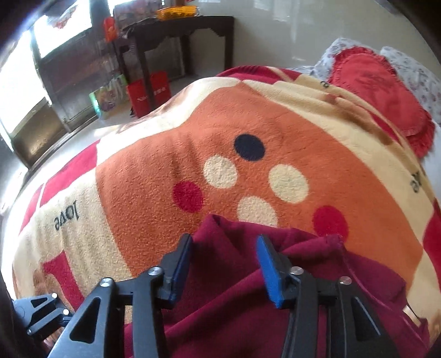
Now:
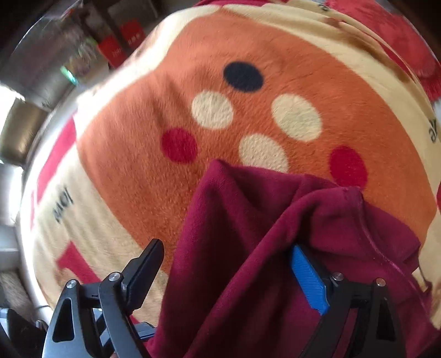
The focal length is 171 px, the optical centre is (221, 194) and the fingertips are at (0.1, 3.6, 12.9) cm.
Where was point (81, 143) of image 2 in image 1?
[101, 171]
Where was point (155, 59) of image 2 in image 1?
[180, 118]
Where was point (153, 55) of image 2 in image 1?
[178, 113]
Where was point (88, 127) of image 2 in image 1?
[111, 159]
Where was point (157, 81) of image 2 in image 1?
[178, 138]
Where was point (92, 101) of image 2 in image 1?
[116, 138]
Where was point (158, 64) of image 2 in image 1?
[182, 123]
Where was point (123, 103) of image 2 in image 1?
[147, 150]
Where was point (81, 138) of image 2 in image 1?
[102, 167]
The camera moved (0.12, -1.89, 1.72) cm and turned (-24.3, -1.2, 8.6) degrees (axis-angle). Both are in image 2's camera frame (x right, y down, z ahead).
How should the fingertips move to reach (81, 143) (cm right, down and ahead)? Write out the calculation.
Match in image 1: (101, 171)
Lens distortion: too large to triangulate
Depth ≈ 13.7 cm
Right of the camera ≈ -15.8 cm
Down from the camera ≈ -5.8 cm
From the fingertips = (right, down, depth) - fingertips = (-15.8, -5.8, 13.7) - (0.1, 3.6, 12.9) = (-15.9, -9.4, 0.8) cm
Would the fingertips close on that exact spot? no
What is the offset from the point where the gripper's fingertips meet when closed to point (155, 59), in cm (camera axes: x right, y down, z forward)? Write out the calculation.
Match in image 1: (180, 118)
Lens distortion: too large to triangulate
Depth ≈ 14.7 cm
Right of the camera ≈ -8.1 cm
Down from the camera ≈ -16.5 cm
From the fingertips = (right, down, depth) - fingertips = (-8.1, -16.5, 14.7) - (0.1, 3.6, 12.9) = (-8.2, -20.1, 1.8) cm
Would the fingertips close on that exact spot? no
